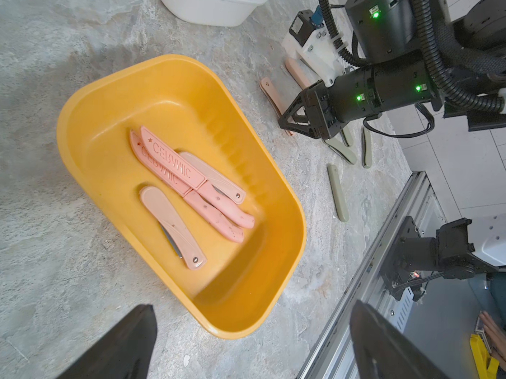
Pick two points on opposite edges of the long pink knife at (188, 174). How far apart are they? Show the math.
Real size: about 16.3 cm
Edge pixels: (140, 135), (253, 226)
Apparent size = sqrt((253 - 140)^2 + (226 - 135)^2) = 145 px
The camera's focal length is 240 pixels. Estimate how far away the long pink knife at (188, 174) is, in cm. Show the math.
Distance = focal length * real size / apparent size = 240 * 16.3 / 145 = 27.0 cm
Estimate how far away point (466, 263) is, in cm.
41.8
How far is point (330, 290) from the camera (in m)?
0.381
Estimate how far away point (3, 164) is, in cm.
19.3
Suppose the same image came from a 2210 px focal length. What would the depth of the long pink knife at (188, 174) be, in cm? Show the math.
Distance = focal length * real size / apparent size = 2210 * 16.3 / 145 = 248.4 cm
